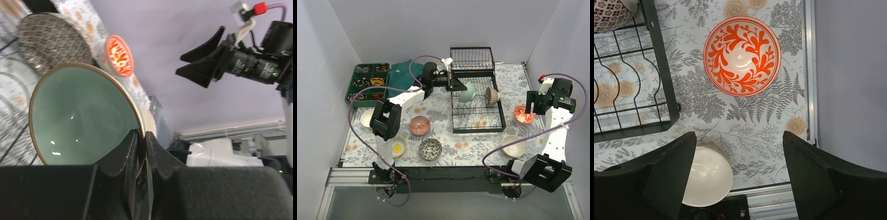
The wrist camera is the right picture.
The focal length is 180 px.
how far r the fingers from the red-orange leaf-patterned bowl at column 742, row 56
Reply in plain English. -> The straight-line distance between the gripper tips and the red-orange leaf-patterned bowl at column 742, row 56 is 7.6 in.
